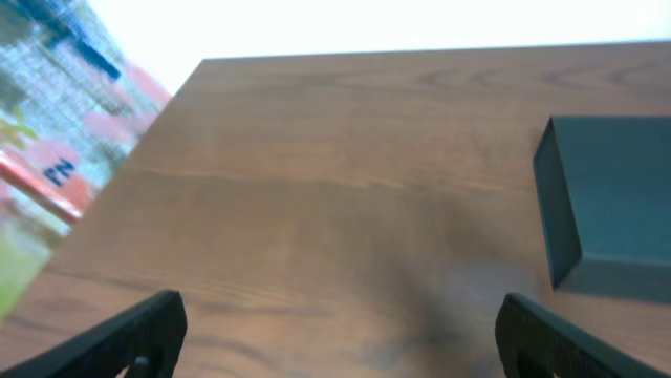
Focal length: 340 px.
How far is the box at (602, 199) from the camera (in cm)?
36.3
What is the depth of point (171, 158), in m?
0.59
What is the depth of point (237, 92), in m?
0.68
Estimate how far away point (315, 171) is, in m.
0.51
